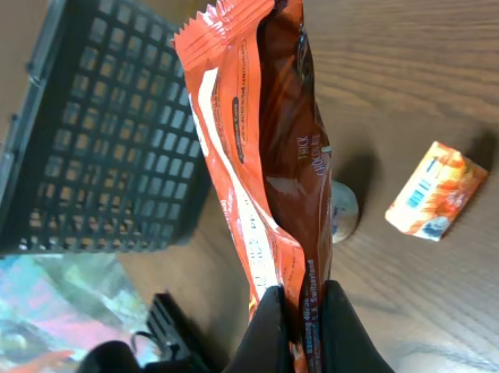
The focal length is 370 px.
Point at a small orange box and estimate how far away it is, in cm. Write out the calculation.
Location: (448, 176)
Edge pixels: (409, 233), (462, 155)
Size in the image = √((462 - 409)² + (233 - 155)²) = 94 px
True size ≈ 7.0 cm
Depth = focal length · true size / size in the image = 370 · 7.0 / 94 = 27.6 cm
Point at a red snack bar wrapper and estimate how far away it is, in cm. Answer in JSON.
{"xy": [239, 79], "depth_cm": 7.9}
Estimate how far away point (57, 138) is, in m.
0.443
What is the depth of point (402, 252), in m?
0.340
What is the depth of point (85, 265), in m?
0.934
